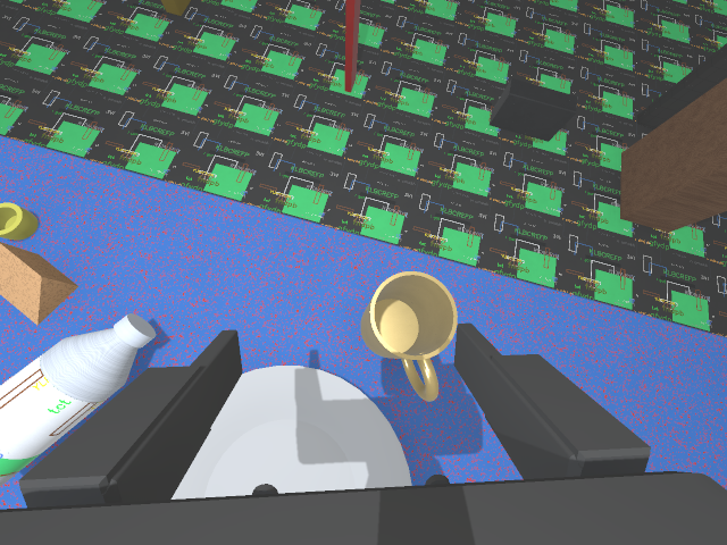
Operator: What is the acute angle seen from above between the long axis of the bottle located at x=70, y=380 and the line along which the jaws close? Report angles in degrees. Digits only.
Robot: 42
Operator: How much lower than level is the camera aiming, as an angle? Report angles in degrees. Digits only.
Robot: 74
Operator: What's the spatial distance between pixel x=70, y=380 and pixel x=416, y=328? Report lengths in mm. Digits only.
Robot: 297
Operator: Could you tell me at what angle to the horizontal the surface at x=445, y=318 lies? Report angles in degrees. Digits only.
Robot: 90
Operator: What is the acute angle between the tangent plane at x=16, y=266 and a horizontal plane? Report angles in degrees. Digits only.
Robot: 38
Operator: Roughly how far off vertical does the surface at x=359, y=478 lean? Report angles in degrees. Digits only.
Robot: 72
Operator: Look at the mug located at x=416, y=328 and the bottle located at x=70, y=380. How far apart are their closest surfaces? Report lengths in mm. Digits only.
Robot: 192
